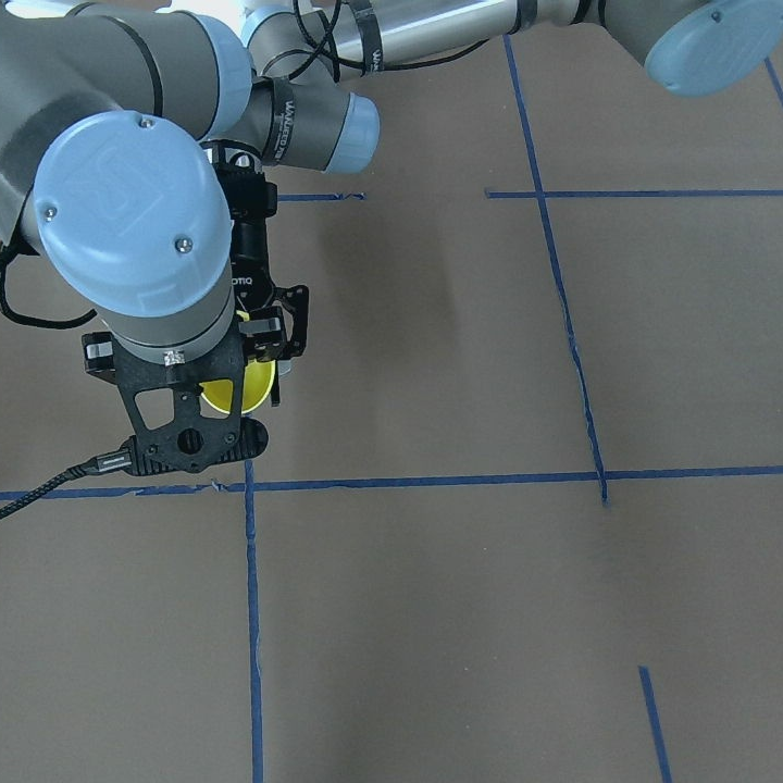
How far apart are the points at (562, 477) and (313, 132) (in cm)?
47.0
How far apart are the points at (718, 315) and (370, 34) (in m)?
0.56
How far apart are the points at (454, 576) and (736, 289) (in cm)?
54.5
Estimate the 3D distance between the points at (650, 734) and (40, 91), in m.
0.78
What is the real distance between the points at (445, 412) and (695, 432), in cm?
29.7
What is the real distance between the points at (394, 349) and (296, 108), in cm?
33.0
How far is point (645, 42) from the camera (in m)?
0.73
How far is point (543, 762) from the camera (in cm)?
73.2
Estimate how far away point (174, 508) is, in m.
0.82
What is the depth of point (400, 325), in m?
0.93
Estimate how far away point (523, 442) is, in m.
0.87
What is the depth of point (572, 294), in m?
0.96
